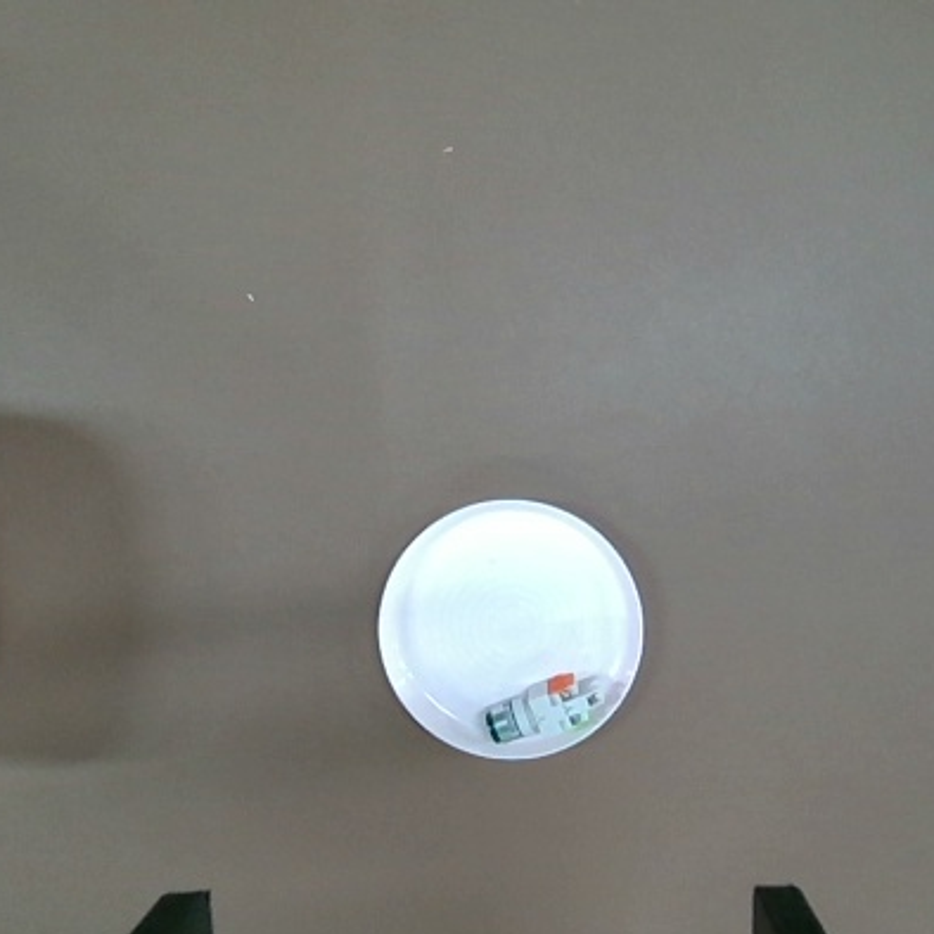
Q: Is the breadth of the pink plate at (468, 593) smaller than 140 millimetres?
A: No
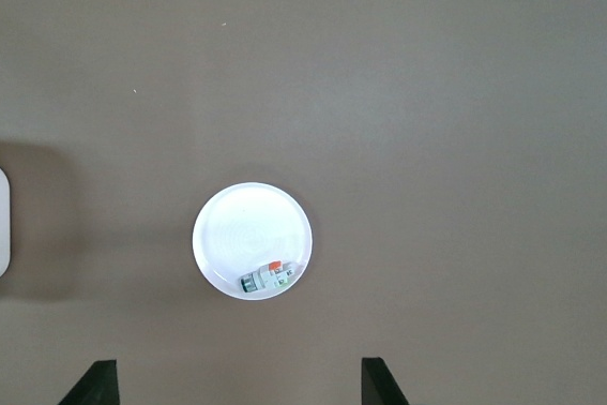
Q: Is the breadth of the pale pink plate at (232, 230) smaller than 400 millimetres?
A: Yes
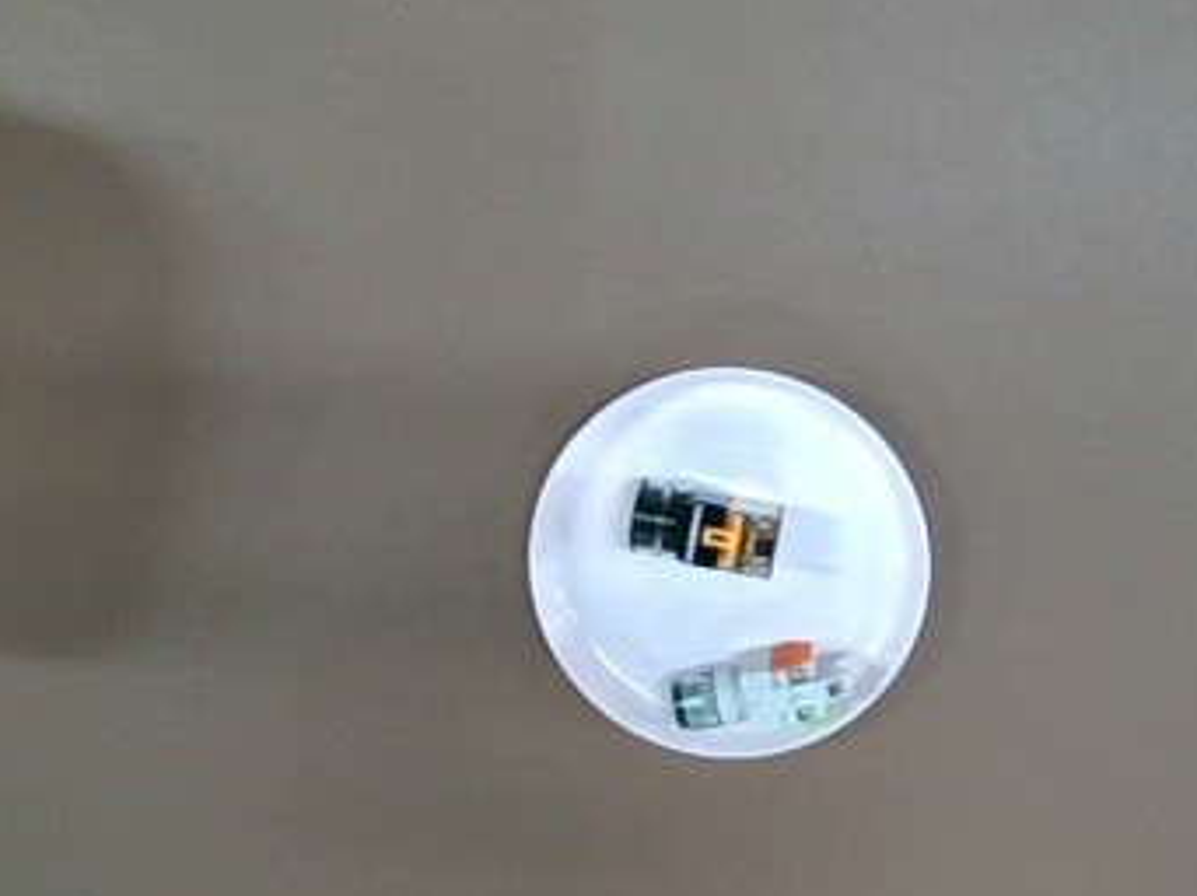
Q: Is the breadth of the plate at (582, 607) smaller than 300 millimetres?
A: Yes
